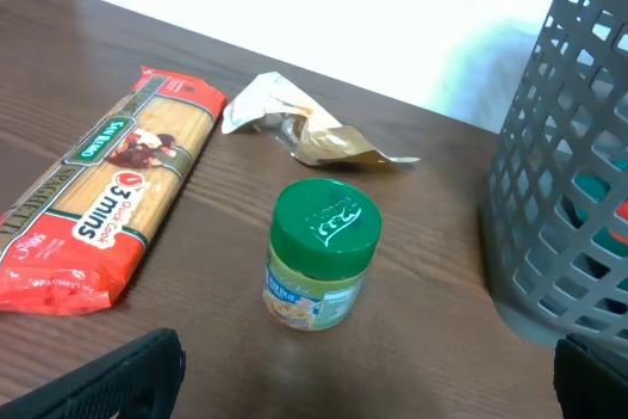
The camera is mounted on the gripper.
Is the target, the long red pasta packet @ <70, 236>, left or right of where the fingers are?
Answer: left
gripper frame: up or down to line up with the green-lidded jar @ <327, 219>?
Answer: down
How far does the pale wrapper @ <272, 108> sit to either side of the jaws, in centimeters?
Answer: 10.1 cm left
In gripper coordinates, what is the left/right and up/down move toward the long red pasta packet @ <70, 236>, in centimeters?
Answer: 18.2 cm left, 4.3 cm down
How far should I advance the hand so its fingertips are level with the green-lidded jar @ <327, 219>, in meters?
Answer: roughly 0.132 m
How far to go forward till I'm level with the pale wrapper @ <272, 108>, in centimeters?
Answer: roughly 34.3 cm
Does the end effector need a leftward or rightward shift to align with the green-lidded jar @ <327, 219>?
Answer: left
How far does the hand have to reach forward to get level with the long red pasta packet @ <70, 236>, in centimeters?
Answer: roughly 13.4 cm
